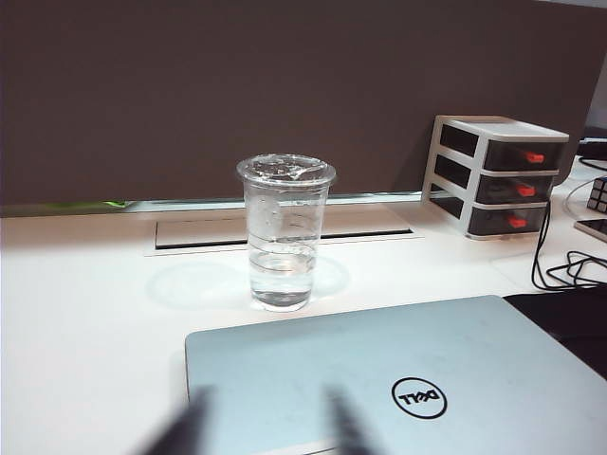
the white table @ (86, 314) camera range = 41.7 centimeters.
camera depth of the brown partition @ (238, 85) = 61.6 centimeters.
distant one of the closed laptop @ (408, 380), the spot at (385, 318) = The spot at (385, 318).
